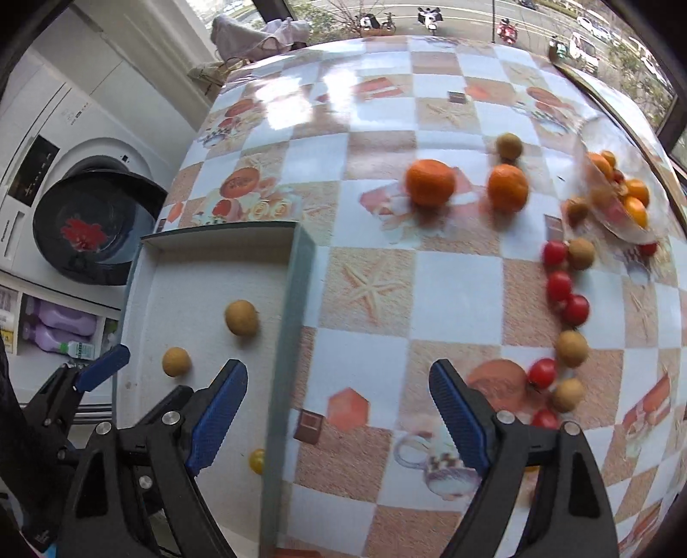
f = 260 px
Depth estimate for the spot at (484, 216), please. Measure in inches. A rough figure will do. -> It's about 7 in away.
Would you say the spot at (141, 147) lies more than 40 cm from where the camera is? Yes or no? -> Yes.
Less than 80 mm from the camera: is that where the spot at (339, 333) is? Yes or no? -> No.
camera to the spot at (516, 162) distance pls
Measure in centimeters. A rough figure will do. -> The depth is 18 cm.
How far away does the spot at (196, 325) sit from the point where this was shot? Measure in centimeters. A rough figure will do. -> That's 22 cm.
